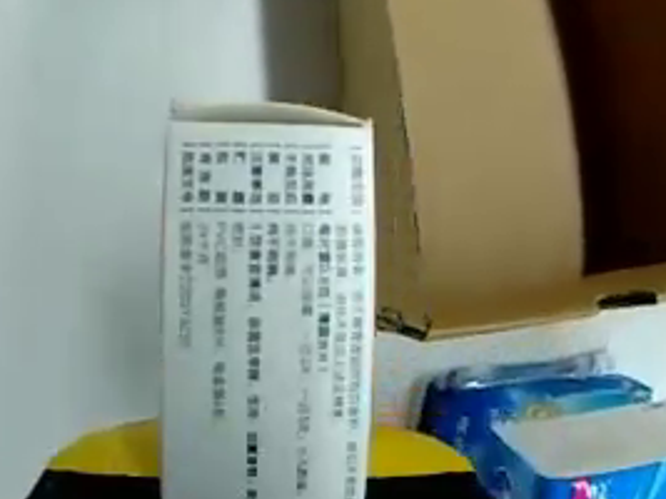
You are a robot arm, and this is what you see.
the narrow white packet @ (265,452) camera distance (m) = 0.067
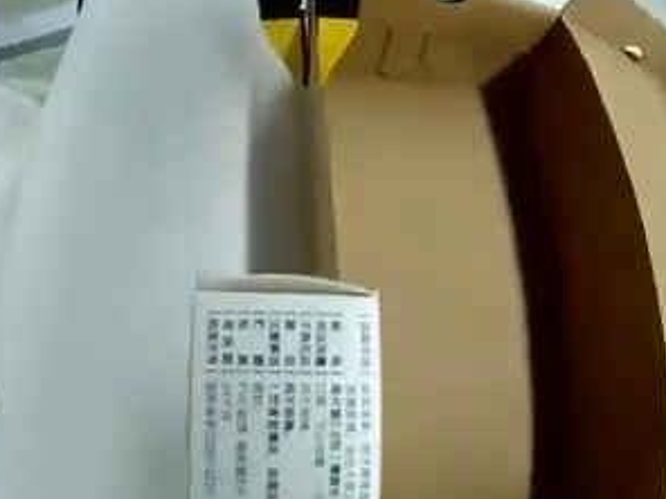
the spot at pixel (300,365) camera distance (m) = 0.064
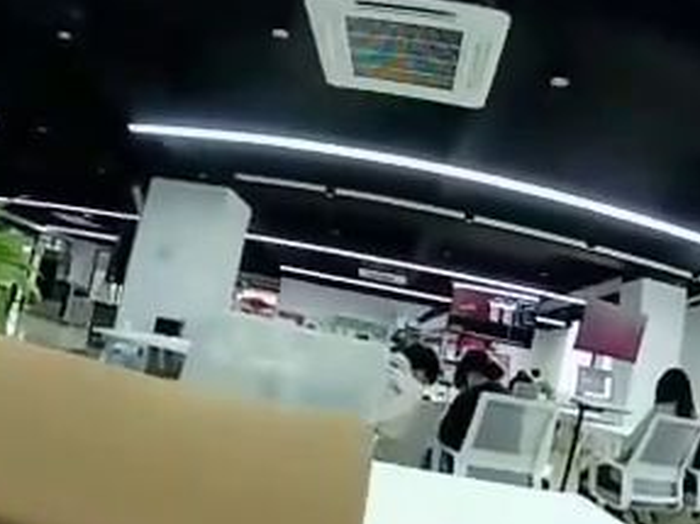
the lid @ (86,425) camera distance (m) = 0.081
